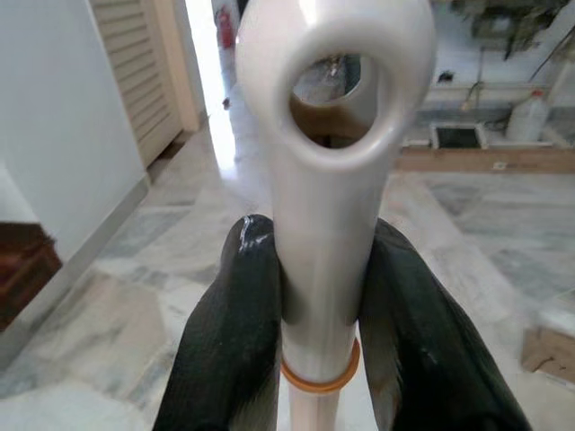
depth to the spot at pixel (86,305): 42 inches
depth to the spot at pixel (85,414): 32 inches
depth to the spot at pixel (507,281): 41 inches
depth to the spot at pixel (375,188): 3 inches
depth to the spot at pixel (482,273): 42 inches
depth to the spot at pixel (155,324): 39 inches
